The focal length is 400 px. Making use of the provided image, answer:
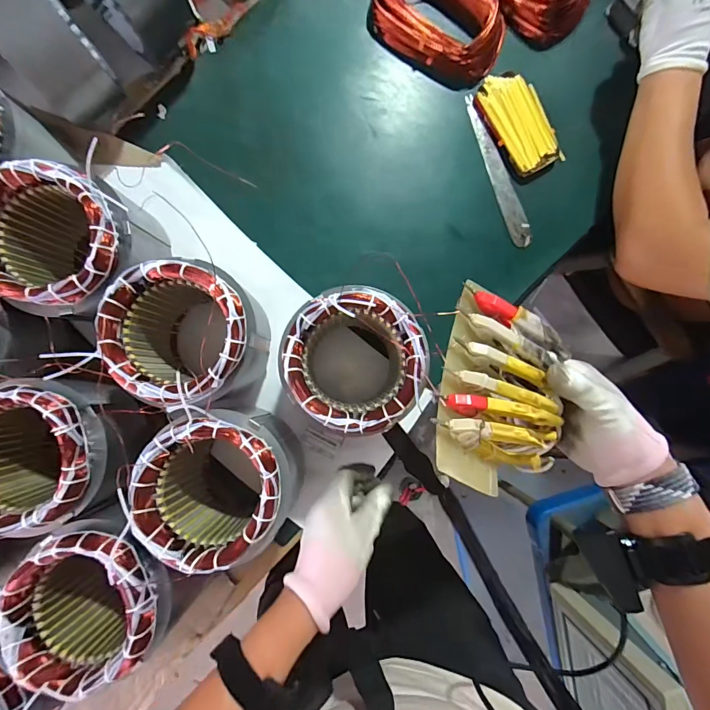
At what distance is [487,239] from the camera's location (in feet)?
1.866

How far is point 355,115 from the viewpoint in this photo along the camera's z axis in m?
0.563

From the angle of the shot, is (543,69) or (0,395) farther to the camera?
(543,69)

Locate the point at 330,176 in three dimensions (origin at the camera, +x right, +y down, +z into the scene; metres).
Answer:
(-0.035, -0.256, 0.569)

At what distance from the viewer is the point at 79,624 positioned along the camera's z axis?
430 mm

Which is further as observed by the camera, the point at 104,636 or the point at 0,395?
the point at 104,636

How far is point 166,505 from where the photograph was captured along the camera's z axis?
0.407 meters

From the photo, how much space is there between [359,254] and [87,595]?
21.12 inches

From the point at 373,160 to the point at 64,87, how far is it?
377mm

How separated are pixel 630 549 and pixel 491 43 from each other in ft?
2.117

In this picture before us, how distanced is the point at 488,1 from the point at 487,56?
0.210 feet

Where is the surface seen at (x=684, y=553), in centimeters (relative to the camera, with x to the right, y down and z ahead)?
(25.7, 15.5, 31.0)

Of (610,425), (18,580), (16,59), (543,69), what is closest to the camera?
(610,425)

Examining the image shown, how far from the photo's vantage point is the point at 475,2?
55.4 cm

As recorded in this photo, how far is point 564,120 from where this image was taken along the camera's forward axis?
599 millimetres

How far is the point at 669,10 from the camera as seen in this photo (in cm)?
47.8

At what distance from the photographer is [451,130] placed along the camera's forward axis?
0.572 metres

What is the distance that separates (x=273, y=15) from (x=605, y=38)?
0.494 m

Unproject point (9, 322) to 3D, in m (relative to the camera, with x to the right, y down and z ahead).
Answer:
(-0.365, -0.034, 0.420)

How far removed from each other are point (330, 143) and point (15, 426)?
53.2cm

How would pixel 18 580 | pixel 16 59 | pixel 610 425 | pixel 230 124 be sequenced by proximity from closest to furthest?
1. pixel 610 425
2. pixel 18 580
3. pixel 16 59
4. pixel 230 124

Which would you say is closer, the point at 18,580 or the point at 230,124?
the point at 18,580

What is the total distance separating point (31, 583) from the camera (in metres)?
0.384
